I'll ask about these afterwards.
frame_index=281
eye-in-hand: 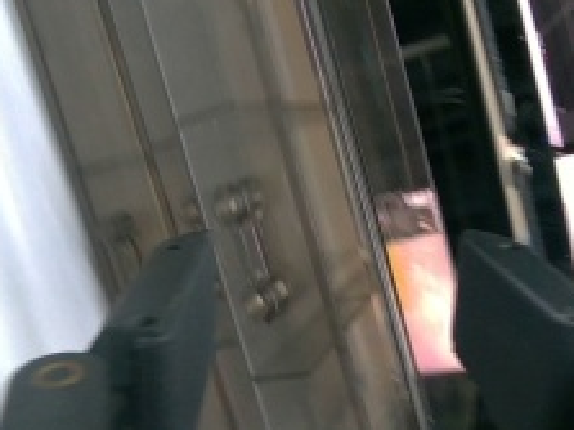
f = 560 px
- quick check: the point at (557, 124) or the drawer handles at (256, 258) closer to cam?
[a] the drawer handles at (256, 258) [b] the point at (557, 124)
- [a]
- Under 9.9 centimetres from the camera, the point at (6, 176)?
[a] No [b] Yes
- [a]
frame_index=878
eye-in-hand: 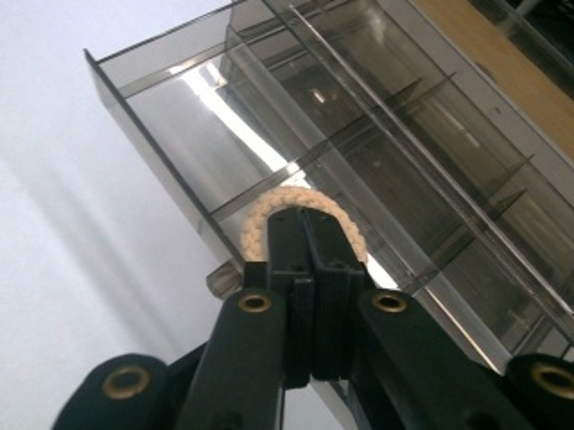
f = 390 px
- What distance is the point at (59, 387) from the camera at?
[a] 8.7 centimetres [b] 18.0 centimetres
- [b]
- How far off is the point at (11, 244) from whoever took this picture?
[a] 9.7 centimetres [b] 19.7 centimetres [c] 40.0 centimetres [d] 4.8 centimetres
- [b]
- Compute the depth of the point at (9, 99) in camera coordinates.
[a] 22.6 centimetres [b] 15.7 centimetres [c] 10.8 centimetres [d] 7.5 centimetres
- [a]
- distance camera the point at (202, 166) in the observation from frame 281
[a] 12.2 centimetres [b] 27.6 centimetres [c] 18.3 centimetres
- [c]
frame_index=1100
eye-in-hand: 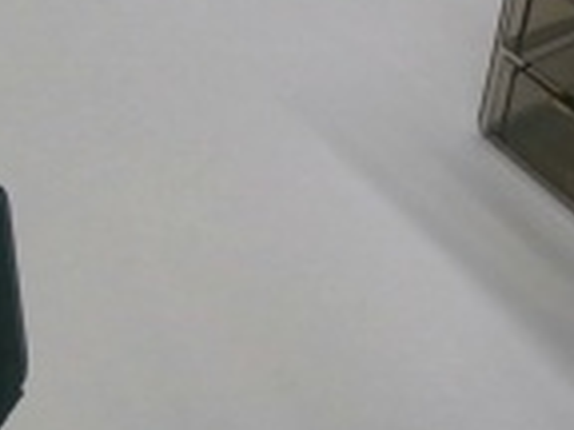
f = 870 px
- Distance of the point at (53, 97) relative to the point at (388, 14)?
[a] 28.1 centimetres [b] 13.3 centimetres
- [b]
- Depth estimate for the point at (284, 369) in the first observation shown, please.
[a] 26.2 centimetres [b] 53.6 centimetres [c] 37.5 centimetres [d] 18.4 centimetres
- [d]
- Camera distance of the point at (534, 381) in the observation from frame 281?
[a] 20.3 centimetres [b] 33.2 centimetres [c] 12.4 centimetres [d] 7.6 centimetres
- [d]
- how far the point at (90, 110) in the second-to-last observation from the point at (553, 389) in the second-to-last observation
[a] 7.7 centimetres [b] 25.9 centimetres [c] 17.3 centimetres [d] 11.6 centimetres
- [b]
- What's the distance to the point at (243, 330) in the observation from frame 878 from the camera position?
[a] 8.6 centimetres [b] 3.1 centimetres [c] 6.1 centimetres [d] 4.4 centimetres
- [c]
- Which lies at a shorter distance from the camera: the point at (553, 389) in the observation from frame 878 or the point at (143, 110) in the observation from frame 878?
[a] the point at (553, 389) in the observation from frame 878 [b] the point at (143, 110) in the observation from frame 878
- [a]
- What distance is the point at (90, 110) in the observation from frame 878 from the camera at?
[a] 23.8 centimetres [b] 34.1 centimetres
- [a]
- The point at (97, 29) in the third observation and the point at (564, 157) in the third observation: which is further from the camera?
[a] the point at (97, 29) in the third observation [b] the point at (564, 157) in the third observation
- [a]
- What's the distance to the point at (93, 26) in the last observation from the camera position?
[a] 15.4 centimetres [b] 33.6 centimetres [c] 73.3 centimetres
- [b]
